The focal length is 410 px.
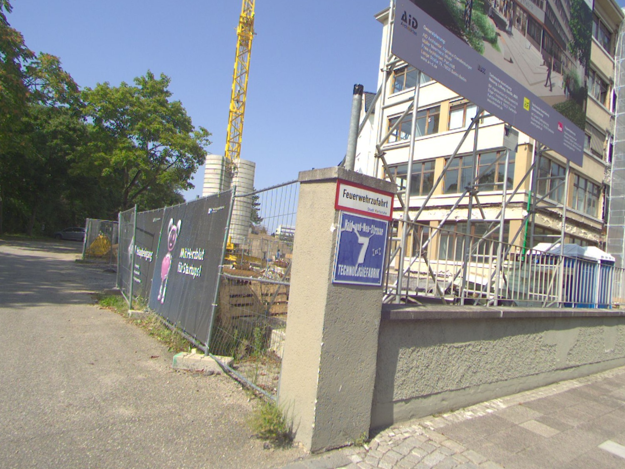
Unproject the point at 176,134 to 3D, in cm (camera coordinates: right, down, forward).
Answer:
(-898, -638, 2830)

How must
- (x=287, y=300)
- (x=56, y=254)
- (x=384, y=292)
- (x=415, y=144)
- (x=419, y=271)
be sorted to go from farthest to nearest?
(x=56, y=254), (x=287, y=300), (x=415, y=144), (x=419, y=271), (x=384, y=292)

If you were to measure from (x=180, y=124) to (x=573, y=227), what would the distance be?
28031 mm

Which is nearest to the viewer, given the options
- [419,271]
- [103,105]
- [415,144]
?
[419,271]

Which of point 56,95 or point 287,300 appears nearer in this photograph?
point 287,300

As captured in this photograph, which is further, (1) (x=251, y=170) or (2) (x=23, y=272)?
(1) (x=251, y=170)

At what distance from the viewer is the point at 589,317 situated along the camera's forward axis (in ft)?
19.3

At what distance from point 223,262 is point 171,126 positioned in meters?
25.0

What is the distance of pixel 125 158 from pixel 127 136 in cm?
200

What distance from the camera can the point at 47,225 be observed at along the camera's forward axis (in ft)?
155

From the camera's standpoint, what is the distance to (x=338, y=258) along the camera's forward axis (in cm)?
289

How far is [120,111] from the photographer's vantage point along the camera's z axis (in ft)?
92.0

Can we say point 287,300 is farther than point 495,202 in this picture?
No

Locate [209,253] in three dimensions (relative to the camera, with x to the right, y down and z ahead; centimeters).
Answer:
(-125, 22, 518)

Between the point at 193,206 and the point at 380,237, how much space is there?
12.6 feet

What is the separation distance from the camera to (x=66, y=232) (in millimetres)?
49308

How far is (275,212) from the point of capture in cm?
381

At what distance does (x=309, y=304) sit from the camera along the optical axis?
1237cm

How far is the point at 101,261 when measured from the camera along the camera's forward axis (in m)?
21.4

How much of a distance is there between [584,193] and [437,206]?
1085cm

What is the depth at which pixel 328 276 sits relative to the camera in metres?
2.87

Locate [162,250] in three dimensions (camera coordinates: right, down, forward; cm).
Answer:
(-260, 28, 746)

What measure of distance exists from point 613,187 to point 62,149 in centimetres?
4195
